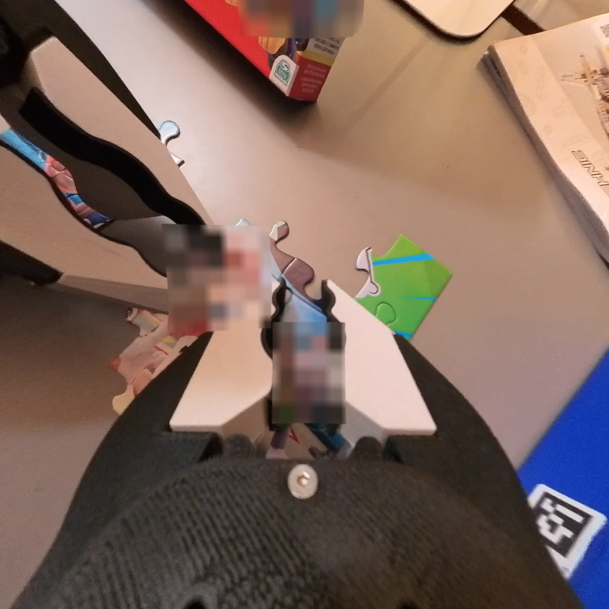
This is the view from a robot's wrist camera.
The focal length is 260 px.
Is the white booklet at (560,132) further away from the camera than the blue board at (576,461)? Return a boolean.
true
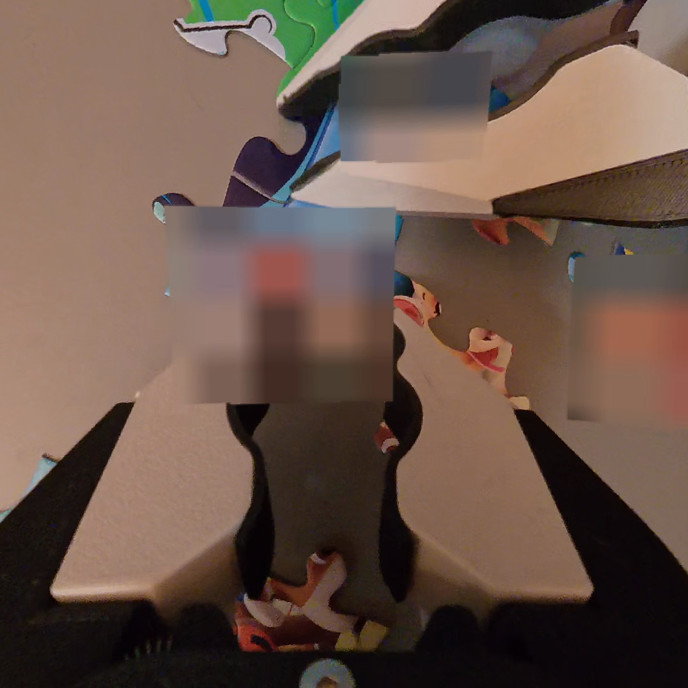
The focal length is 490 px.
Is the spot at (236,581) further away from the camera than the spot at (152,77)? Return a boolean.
false
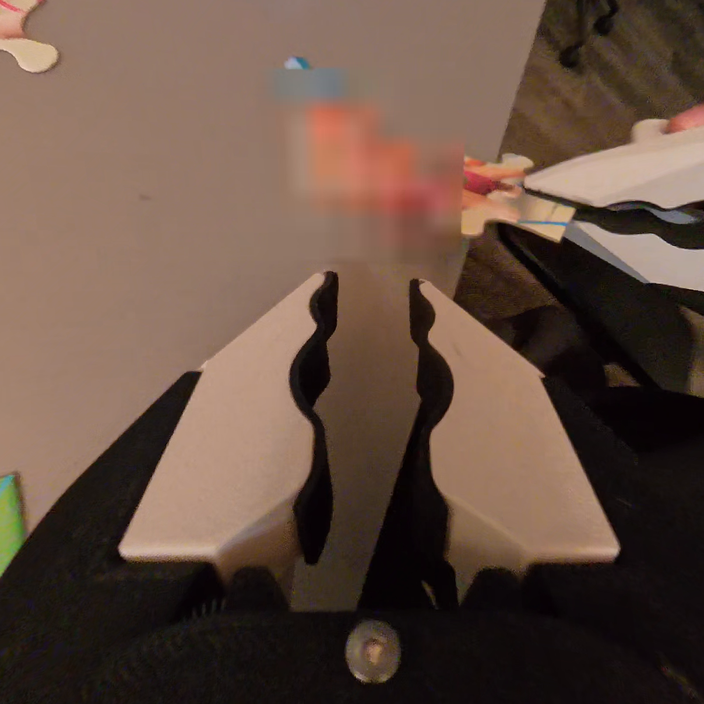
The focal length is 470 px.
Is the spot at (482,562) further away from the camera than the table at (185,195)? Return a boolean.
false
